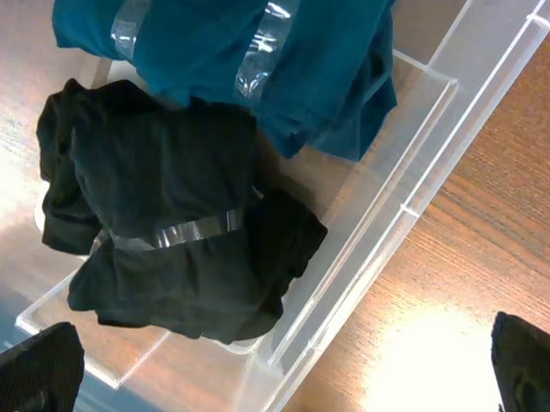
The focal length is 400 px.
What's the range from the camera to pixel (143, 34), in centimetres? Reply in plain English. The depth of pixel (143, 34) is 22.2 centimetres.
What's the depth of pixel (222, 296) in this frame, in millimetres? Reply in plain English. Pixel (222, 296) lies at roughly 255 millimetres from the camera.
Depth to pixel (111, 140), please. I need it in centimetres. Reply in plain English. Seen from the camera, pixel (111, 140) lies at a depth of 23.7 centimetres.
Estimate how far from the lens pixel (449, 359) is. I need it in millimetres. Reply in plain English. The distance between the lens and pixel (449, 359) is 327 millimetres.
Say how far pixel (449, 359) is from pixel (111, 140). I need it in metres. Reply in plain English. A straight line from pixel (449, 359) to pixel (111, 140) would be 0.305 metres long.
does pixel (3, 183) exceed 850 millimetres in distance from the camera No.
